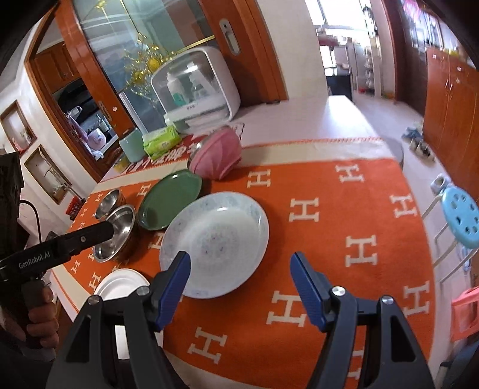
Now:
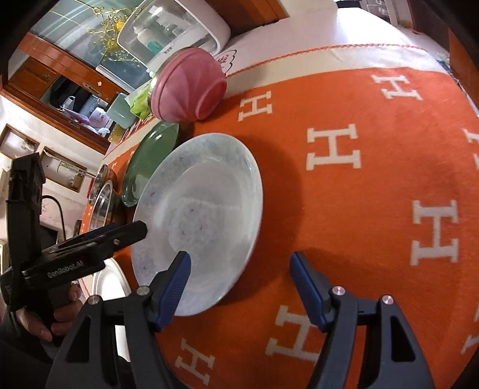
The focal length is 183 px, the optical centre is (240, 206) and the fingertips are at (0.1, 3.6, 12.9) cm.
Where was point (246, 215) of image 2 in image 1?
[254, 245]
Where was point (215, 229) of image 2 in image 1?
[232, 251]
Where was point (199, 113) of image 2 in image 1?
[221, 176]
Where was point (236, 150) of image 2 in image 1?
[250, 205]
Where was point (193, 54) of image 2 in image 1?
[229, 134]
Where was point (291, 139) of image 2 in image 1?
[280, 204]
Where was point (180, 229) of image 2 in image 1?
[203, 249]
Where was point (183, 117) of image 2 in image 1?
[211, 176]
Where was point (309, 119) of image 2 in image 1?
[292, 193]
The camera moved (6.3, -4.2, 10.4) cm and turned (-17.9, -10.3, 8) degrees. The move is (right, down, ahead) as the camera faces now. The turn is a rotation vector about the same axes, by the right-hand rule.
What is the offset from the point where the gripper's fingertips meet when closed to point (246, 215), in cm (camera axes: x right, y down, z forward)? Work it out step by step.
Match in image 1: (254, 245)
Lens distortion: small
With the camera's turn undone = (254, 245) rotated by (17.9, 10.3, -8) degrees = (289, 183)
Parallax in x = 289 − 246 = 43 px
Pixels from centre = 289 − 240 = 49 px
Depth = (focal length × move right − pixels from centre × move ahead) / parallax = (183 × 6.3 − 49 × 10.4) / 43 = (1152.9 − 509.6) / 43 = 643.3 / 43 = 15.0 cm
Right of the camera = (x − centre x) × depth / focal length = (246 − 240) × 15.0 / 183 = 0.5 cm
Down from the camera = (y − centre y) × depth / focal length = (215 − 206) × 15.0 / 183 = 0.7 cm
Offset = (right, down, depth) − fingertips = (0.5, 0.7, 15.0) − (0.1, 3.6, 12.9) = (0.4, -2.9, 2.1) cm
If I closed now, would that point be between the fingertips? no
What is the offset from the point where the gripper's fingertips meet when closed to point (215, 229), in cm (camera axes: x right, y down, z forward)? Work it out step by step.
Match in image 1: (232, 251)
Lens distortion: small
With the camera's turn undone = (232, 251) rotated by (17.9, 10.3, -8) degrees = (267, 191)
Parallax in x = 267 − 215 = 52 px
Pixels from centre = 267 − 240 = 27 px
Depth = (focal length × move right − pixels from centre × move ahead) / parallax = (183 × 6.3 − 27 × 10.4) / 52 = (1152.9 − 280.8) / 52 = 872.1 / 52 = 16.8 cm
Right of the camera = (x − centre x) × depth / focal length = (215 − 240) × 16.8 / 183 = -2.3 cm
Down from the camera = (y − centre y) × depth / focal length = (229 − 206) × 16.8 / 183 = 2.1 cm
Offset = (right, down, depth) − fingertips = (-2.3, 2.1, 16.8) − (0.1, 3.6, 12.9) = (-2.4, -1.5, 3.9) cm
If I closed now, would that point be between the fingertips? no
